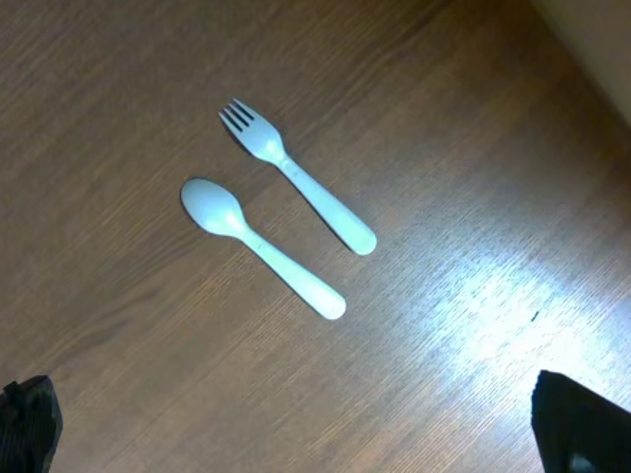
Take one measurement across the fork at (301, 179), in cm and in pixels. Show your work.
True size: about 15.8 cm
Opposite edges: (228, 105), (371, 249)
Apparent size = sqrt((371 - 228)^2 + (249 - 105)^2) = 203 px
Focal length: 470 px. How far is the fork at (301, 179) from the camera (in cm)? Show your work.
Depth = focal length * true size / apparent size = 470 * 15.8 / 203 = 36.6 cm
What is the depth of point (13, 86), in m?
0.337
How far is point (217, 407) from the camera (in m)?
0.378
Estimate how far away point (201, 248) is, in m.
0.364
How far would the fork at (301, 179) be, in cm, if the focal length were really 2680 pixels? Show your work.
Depth = focal length * true size / apparent size = 2680 * 15.8 / 203 = 208.6 cm
